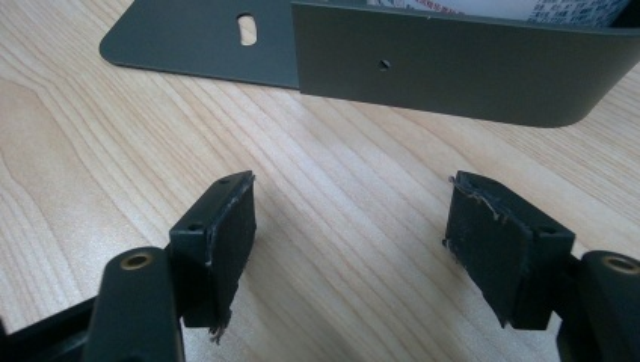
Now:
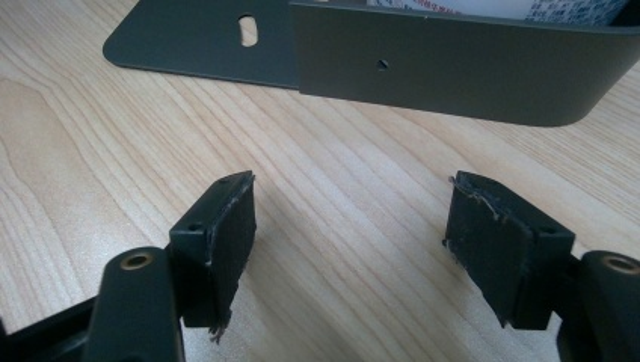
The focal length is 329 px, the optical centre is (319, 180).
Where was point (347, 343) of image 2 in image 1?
[351, 345]
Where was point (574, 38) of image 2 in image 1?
[576, 39]
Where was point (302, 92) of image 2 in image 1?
[303, 92]
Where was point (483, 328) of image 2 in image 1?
[486, 328]
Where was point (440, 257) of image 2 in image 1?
[441, 257]
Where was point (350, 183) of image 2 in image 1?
[352, 183]
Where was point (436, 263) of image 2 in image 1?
[439, 264]
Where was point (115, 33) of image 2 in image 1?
[112, 32]
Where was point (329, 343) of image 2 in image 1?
[332, 345]
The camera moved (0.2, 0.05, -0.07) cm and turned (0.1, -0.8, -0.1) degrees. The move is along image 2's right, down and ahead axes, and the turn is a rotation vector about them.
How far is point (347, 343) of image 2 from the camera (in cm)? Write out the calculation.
Same point in image 1: (351, 345)
Lens distortion: small
Without the rotation = (351, 345) rotated by (-0.1, 0.8, 0.1) degrees = (355, 346)
Disparity in x = 355 - 347 = 8 px, too small to triangulate
Estimated depth ≈ 9.2 cm
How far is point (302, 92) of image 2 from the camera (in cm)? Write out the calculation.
Same point in image 1: (303, 92)
Lens distortion: small
Without the rotation = (303, 92) rotated by (-0.1, 0.8, 0.1) degrees = (308, 93)
Disparity in x = 308 - 302 = 6 px, too small to triangulate
Estimated depth ≈ 13.7 cm
